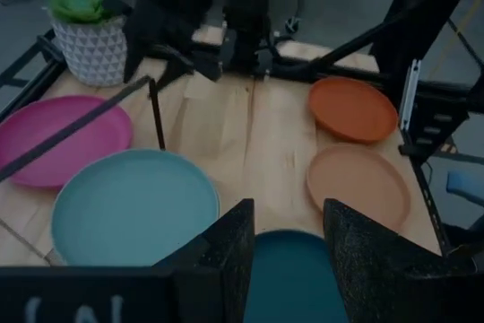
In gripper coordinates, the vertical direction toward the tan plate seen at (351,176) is down.
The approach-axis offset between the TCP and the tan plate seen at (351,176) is 40 cm.
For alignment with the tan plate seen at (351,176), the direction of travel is right.
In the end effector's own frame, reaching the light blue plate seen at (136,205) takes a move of 18 cm left, 12 cm down and 24 cm forward.
